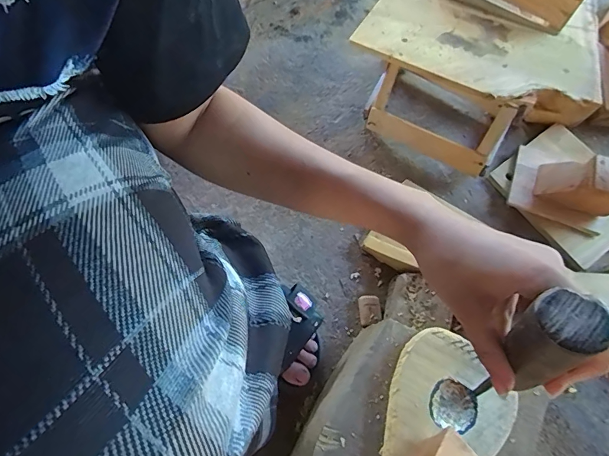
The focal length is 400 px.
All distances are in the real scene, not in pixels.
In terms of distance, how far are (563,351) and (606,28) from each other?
91.3cm

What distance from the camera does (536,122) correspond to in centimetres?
80.9

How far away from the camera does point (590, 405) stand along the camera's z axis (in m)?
0.62

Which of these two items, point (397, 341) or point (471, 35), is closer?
point (397, 341)

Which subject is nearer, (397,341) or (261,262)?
(261,262)

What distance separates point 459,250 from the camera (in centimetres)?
27.2

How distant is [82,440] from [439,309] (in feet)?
1.72

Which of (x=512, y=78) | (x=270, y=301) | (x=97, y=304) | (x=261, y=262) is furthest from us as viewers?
(x=512, y=78)

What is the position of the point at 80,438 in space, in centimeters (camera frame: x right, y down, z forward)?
(-6.6, 6.2, 11.4)

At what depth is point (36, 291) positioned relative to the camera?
0.13 metres

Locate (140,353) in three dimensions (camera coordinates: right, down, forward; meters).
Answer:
(-0.058, 0.044, 0.138)

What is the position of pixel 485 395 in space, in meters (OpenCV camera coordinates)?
(0.180, 0.167, 0.418)

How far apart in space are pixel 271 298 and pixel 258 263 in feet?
0.11

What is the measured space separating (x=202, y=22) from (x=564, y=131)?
0.76m

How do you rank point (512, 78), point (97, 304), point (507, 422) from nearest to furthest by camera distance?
point (97, 304), point (507, 422), point (512, 78)

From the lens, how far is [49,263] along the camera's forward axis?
0.461 feet

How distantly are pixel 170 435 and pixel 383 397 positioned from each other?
340 mm

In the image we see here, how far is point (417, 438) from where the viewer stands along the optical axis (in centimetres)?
39.4

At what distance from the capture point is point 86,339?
0.419ft

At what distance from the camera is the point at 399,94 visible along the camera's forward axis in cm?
79.6

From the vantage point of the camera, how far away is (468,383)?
1.392 ft

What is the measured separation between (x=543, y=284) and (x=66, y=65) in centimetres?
29.7

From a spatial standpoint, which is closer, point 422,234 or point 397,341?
point 422,234
